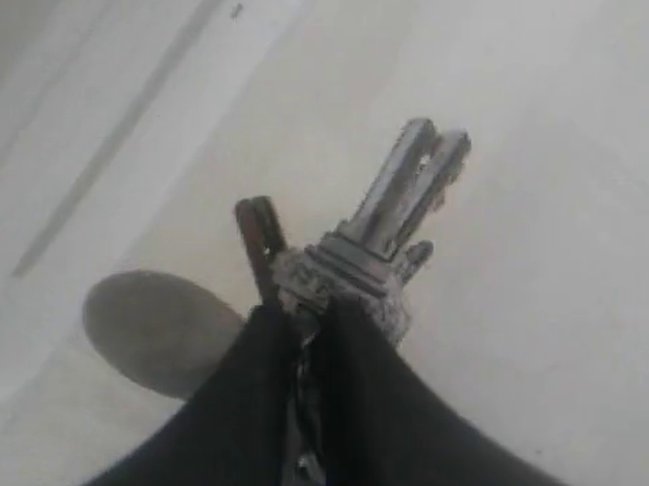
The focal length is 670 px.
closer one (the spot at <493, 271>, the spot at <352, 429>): spot at <352, 429>
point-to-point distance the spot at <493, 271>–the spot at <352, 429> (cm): 15
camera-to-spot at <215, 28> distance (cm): 24
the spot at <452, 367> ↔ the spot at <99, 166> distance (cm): 14
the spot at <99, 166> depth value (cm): 24
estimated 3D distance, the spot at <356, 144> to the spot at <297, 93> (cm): 3
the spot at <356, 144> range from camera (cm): 24
